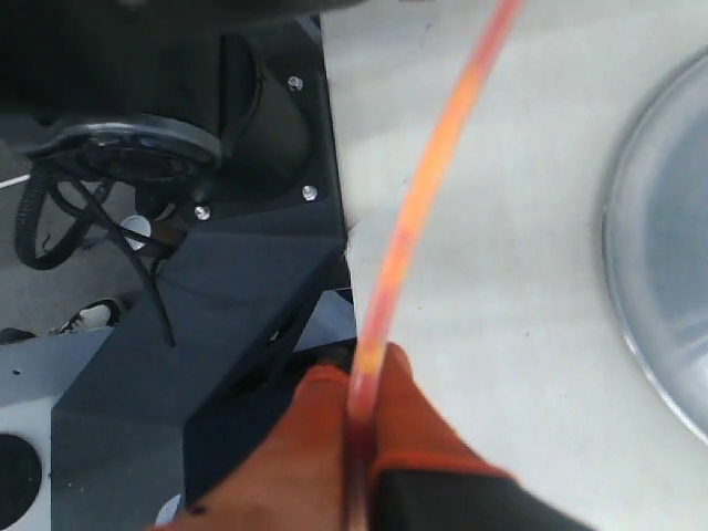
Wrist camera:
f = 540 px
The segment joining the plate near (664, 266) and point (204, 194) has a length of two hundred sixty-six millimetres.
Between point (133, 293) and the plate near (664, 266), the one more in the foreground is the plate near (664, 266).
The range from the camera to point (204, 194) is three hundred thirty-three millimetres.
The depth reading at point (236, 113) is two hundred forty-six millimetres.
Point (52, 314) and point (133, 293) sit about two hundred nine millimetres from each other.
